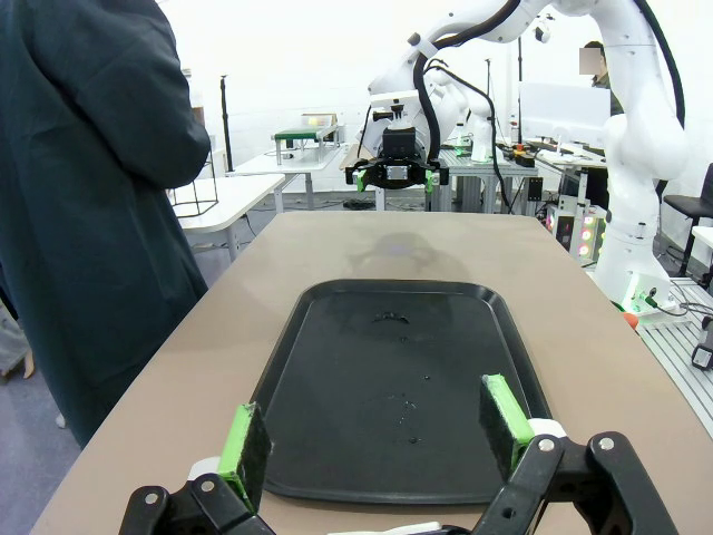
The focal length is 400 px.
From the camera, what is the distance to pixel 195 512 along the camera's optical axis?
88 millimetres

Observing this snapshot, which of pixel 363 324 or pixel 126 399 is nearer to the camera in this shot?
pixel 126 399

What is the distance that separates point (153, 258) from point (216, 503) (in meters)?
0.486

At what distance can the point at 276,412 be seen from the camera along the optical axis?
35.2 cm

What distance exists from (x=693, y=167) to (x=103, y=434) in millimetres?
3433

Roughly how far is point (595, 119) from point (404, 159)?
2.004 metres

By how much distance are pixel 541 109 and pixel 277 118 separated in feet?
7.085

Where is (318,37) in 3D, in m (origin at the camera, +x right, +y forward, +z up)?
(-0.328, 2.949, 1.965)

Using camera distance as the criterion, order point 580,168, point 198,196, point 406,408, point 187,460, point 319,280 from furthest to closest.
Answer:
1. point 580,168
2. point 198,196
3. point 319,280
4. point 406,408
5. point 187,460

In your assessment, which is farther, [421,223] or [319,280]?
[421,223]

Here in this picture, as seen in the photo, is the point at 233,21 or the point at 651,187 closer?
the point at 651,187

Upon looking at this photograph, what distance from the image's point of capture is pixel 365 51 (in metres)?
2.974

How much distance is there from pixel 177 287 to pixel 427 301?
1.166ft

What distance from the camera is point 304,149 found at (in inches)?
105.35

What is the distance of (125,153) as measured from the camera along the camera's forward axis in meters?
0.411

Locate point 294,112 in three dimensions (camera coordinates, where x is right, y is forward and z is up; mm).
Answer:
(-539, 3248, 1390)

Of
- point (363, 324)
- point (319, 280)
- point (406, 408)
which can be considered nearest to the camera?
point (406, 408)

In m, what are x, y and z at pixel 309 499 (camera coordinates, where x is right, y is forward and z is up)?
(-0.035, 0.259, -0.163)

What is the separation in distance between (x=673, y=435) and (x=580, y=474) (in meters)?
0.324

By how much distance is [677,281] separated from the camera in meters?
0.788

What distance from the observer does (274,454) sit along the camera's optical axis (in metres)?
0.307

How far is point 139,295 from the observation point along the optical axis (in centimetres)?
47.7

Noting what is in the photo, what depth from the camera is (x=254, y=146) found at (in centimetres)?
341.6
